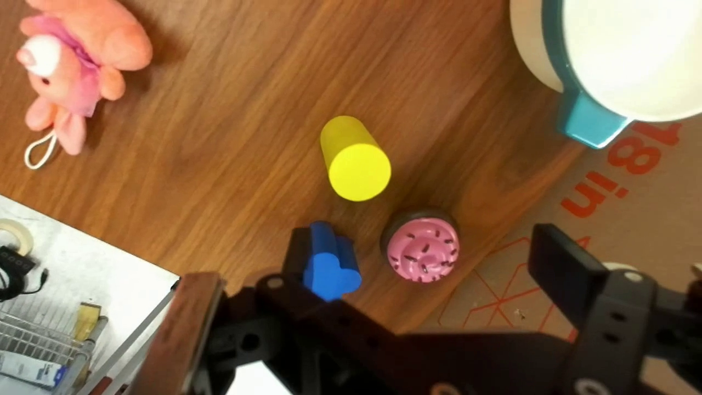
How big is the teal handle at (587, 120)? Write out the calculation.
Actual span ≈ 3.0 cm
Edges: (560, 105), (615, 136)
Apparent span = sqrt((615 - 560)^2 + (136 - 105)^2) = 63 px
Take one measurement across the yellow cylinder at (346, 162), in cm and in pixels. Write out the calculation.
Actual span ≈ 2.7 cm
Edges: (328, 176), (375, 141)
Apparent span = sqrt((375 - 328)^2 + (176 - 141)^2) = 59 px
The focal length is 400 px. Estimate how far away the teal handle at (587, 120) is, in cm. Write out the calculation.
Depth = focal length * actual span / apparent span = 400 * 3.0 / 63 = 19.0 cm
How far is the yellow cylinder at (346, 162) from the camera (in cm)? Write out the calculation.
Depth = focal length * actual span / apparent span = 400 * 2.7 / 59 = 18.3 cm
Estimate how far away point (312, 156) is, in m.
0.25
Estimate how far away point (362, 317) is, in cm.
9.3
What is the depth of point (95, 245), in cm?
107.0
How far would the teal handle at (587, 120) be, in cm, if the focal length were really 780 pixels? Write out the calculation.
Depth = focal length * actual span / apparent span = 780 * 3.0 / 63 = 37.1 cm
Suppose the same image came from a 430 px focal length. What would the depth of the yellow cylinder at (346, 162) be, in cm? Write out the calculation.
Depth = focal length * actual span / apparent span = 430 * 2.7 / 59 = 19.7 cm
